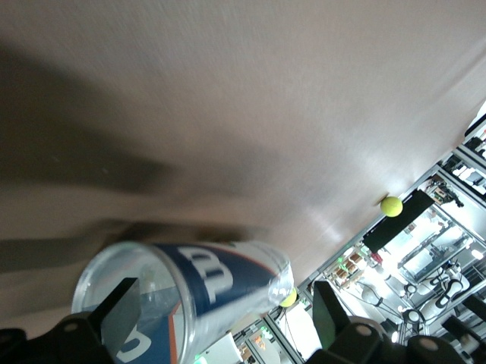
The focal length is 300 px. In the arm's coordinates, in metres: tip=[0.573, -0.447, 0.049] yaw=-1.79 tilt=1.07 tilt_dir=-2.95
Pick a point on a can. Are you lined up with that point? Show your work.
Can: at (189, 292)
Where the gripper would land if it went straight down: (218, 284)
Offset right in the picture ≈ -0.015 m
Offset up in the picture ≈ 0.022 m, after correcting for the viewing angle (in raw pixels, the point is below the landing spot)
Picture right, in the arm's axes = (cos(yaw), sin(yaw)) = (cos(-1.79), sin(-1.79)) = (-0.217, -0.976)
Picture up, in the arm's axes = (-sin(yaw), cos(yaw)) = (0.976, -0.217)
Move = offset right · picture right + offset up · picture up = -0.015 · (-0.217, -0.976) + 0.022 · (0.976, -0.217) = (0.025, 0.010) m
Goal = tip + move = (0.573, -0.447) + (0.025, 0.010) = (0.598, -0.437) m
Length of the move = √(0.025² + 0.010²) = 0.027 m
Lined up (within 0.02 m)? 0.027 ≥ 0.02, so no
